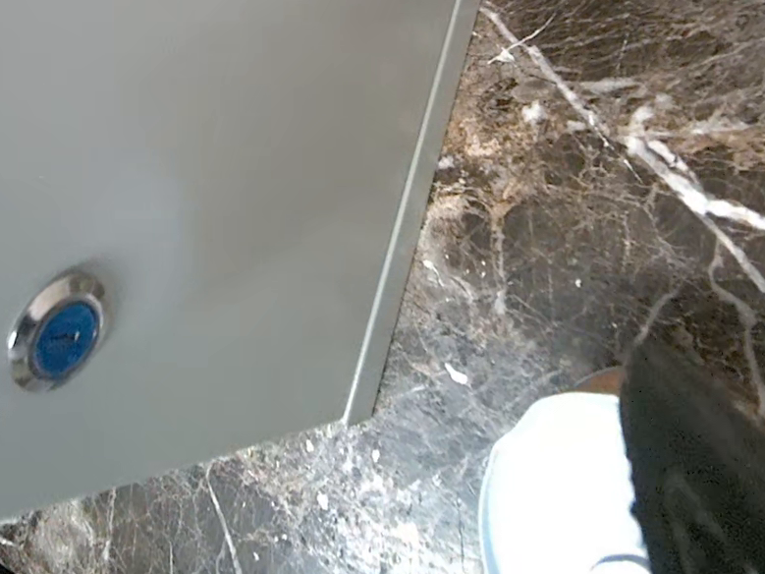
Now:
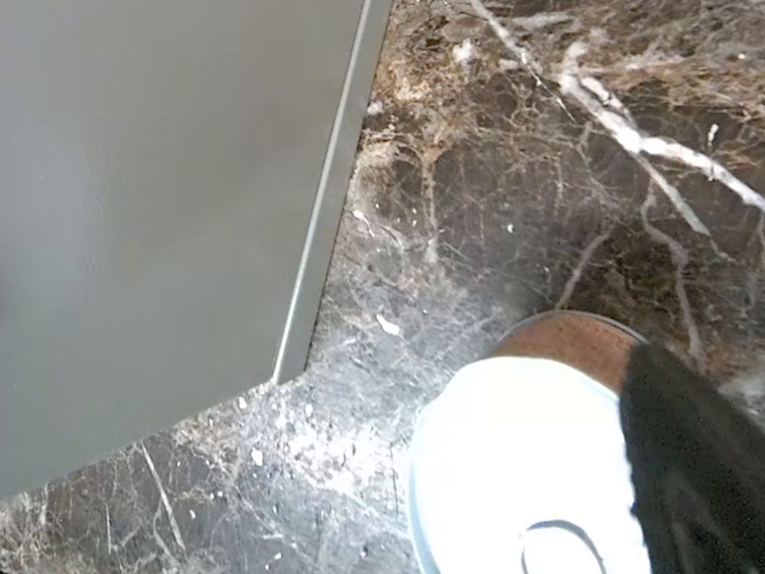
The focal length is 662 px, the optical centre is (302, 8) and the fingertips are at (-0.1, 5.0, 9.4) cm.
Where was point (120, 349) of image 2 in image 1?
[216, 361]
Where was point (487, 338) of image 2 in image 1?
[554, 390]
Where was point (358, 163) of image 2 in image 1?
[429, 215]
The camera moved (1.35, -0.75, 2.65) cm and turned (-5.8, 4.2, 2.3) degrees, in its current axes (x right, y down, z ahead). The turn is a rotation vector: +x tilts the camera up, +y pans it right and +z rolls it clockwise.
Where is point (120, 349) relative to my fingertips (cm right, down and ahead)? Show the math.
In image 1: (216, 361)
Lens distortion: small
With the camera's turn undone = (216, 361) rotated by (5.8, -4.2, -2.3) degrees = (184, 286)
Disparity in x = 184 - 120 = 64 px
Pixels from centre = 184 - 302 = -118 px
Depth = (focal length * move right - pixels from centre * move ahead) / disparity = (662 * 1.35 - (-118) * 2.65) / 64 = (893.7 - (-312.7)) / 64 = 1206.4 / 64 = 18.9 cm
Right of the camera ~ -5.2 cm
Down from the camera ~ 9.1 cm
From the fingertips = (right, down, depth) - fingertips = (-5.2, 9.1, 18.9) - (-0.1, 5.0, 9.4) = (-5.1, 4.1, 9.5) cm
Is that point where the fingertips would close? no
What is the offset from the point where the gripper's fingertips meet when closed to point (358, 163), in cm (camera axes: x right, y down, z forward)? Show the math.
In image 1: (429, 215)
Lens distortion: small, but non-square pixels can throw off triangulation
Estimated depth ~ 27.9 cm
Right of the camera ~ 2.4 cm
Down from the camera ~ 6.1 cm
From the fingertips = (right, down, depth) - fingertips = (2.4, 6.1, 27.9) - (-0.1, 5.0, 9.4) = (2.5, 1.1, 18.5) cm
Is that point where the fingertips would close? no
